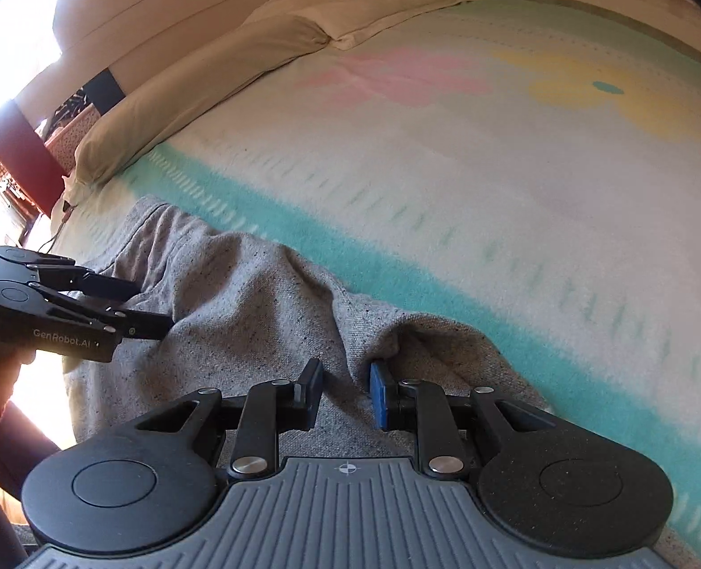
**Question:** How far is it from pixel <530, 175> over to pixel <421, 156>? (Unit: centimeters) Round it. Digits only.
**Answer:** 11

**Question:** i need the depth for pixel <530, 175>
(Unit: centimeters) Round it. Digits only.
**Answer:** 27

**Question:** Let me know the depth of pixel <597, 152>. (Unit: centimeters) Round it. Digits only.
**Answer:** 27

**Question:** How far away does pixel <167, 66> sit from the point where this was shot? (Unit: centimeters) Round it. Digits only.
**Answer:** 66

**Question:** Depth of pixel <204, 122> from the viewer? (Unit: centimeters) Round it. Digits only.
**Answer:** 50

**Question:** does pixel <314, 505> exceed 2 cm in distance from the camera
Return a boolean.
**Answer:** True

